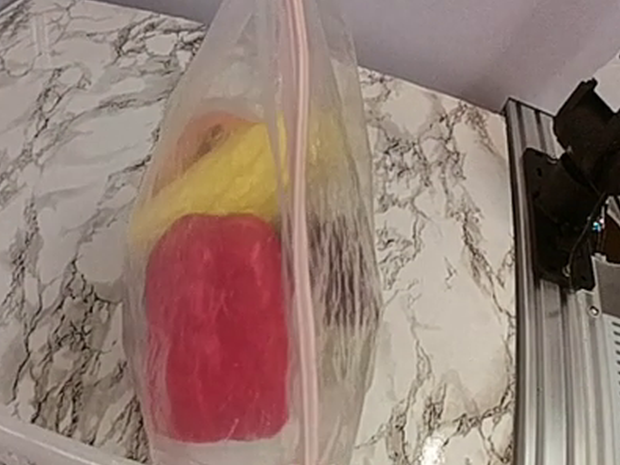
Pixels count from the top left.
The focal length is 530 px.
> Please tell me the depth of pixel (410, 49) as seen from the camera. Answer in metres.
about 0.668 m
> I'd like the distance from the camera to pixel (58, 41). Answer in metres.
about 0.581 m
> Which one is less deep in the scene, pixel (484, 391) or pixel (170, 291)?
pixel (170, 291)
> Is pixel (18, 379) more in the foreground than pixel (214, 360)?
no
